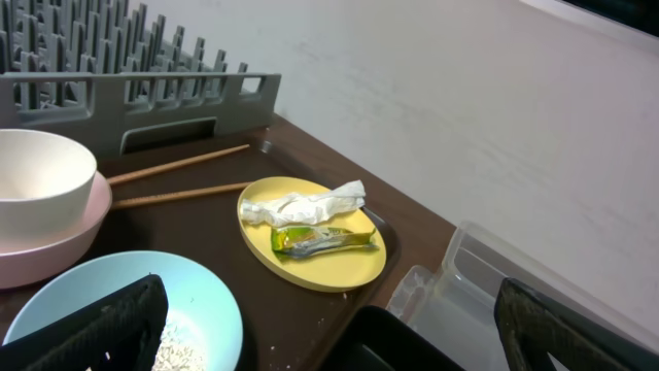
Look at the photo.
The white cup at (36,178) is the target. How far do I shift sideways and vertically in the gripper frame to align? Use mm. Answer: 241 millimetres to the left and 39 millimetres down
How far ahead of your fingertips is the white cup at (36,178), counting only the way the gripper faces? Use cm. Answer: about 17.7 centimetres
